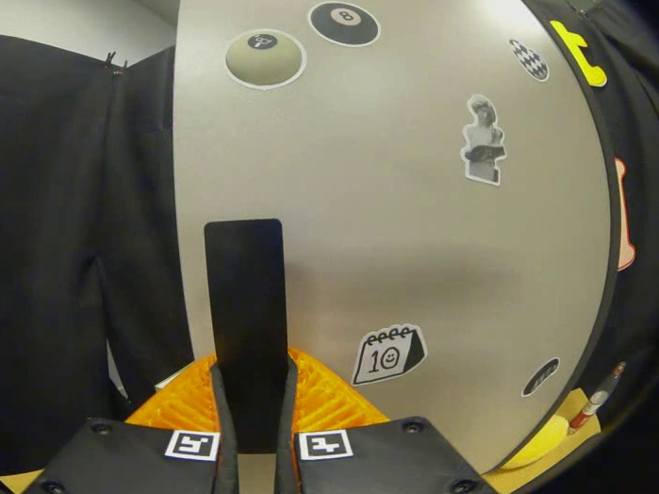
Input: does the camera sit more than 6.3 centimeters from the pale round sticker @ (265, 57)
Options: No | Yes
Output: Yes
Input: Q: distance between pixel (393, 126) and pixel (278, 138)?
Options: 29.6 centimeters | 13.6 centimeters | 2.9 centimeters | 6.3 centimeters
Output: 6.3 centimeters
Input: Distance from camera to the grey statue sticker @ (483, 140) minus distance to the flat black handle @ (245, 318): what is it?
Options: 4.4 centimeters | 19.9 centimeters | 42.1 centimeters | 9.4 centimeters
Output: 4.4 centimeters
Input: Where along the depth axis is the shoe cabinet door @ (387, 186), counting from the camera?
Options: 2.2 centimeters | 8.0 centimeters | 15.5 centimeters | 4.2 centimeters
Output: 15.5 centimeters
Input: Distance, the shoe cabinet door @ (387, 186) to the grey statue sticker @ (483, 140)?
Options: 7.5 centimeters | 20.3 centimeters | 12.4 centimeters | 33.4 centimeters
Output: 7.5 centimeters
